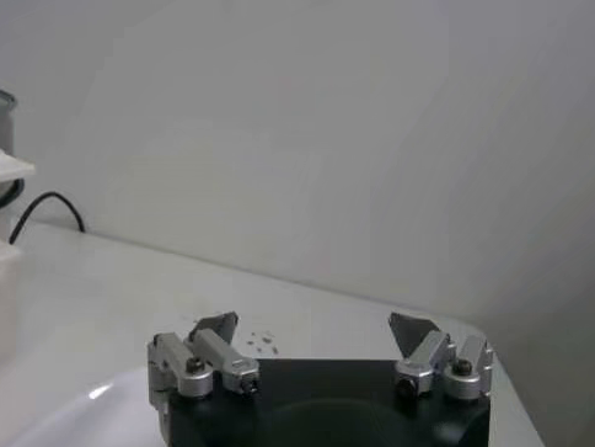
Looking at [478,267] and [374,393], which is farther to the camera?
[478,267]

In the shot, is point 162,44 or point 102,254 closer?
point 162,44

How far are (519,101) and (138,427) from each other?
0.53m

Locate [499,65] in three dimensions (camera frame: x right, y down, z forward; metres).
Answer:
(0.239, -0.186, 0.474)

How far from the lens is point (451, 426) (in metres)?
0.12

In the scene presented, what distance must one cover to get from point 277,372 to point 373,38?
1.464ft

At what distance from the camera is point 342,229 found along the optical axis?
56.6cm

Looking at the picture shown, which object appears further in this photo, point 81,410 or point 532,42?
point 532,42

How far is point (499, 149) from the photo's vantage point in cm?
50.3

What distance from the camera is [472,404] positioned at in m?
0.14

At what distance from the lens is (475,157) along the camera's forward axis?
1.673ft

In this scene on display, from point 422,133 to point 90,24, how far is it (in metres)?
0.46

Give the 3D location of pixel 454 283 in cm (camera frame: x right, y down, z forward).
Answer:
(22.1, 8.5, 56.8)

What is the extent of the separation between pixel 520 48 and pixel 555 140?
11.9 cm

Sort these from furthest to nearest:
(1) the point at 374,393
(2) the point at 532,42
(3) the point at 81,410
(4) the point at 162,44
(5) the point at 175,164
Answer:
(5) the point at 175,164
(4) the point at 162,44
(2) the point at 532,42
(3) the point at 81,410
(1) the point at 374,393

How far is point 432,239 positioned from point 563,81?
0.791ft

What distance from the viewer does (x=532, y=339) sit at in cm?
57.6

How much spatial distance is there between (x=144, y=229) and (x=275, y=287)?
221mm

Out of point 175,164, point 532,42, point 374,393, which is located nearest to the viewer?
point 374,393

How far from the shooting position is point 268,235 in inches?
23.03

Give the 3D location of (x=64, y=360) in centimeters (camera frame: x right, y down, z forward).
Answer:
(-21.9, 12.8, 37.3)

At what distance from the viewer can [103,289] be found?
49.4cm

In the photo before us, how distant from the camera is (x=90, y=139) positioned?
58.3cm
